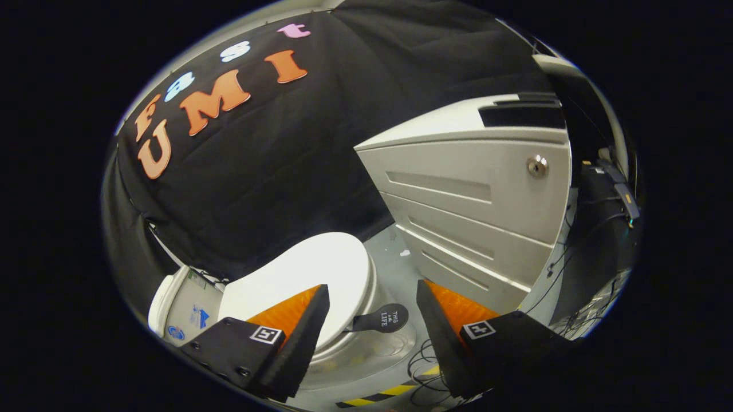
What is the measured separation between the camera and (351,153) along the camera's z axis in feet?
3.34

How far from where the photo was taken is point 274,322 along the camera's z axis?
83 millimetres

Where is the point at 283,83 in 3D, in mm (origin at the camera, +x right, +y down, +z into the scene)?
(-479, -803, 684)

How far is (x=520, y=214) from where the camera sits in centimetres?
17.8

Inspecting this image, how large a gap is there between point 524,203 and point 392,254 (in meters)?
1.00

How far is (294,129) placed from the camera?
2.726 feet

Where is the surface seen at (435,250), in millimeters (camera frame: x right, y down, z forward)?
(161, 107, 450)

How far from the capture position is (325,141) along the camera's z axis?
3.049ft

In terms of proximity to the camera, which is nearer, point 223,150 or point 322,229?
point 223,150

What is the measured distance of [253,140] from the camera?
29.97 inches

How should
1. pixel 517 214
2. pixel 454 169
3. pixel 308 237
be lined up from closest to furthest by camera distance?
pixel 517 214, pixel 454 169, pixel 308 237

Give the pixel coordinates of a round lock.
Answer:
(537, 165)

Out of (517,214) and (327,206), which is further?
(327,206)

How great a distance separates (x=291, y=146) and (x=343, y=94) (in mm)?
448

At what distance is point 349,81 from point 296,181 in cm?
73.8

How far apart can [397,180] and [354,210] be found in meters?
0.82

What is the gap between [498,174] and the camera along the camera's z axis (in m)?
0.17

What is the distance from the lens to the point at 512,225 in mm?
199
